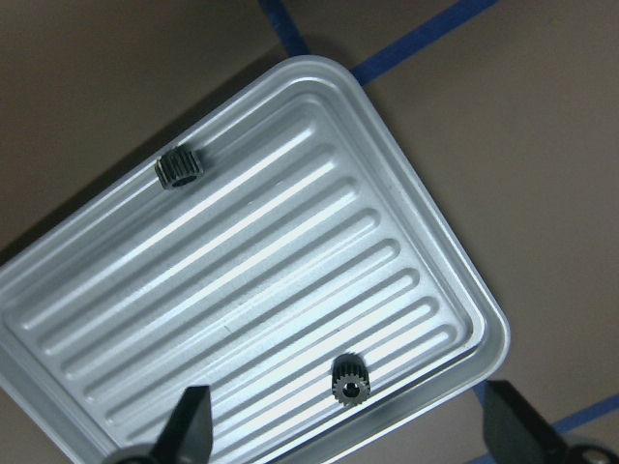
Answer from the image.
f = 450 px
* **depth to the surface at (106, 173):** 23.6 cm
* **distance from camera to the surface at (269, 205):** 23.7 cm
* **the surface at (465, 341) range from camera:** 25.5 cm
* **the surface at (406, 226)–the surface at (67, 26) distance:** 19.7 cm
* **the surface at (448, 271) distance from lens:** 24.4 cm
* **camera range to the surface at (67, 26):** 21.9 cm
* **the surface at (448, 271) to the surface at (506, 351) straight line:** 5.4 cm
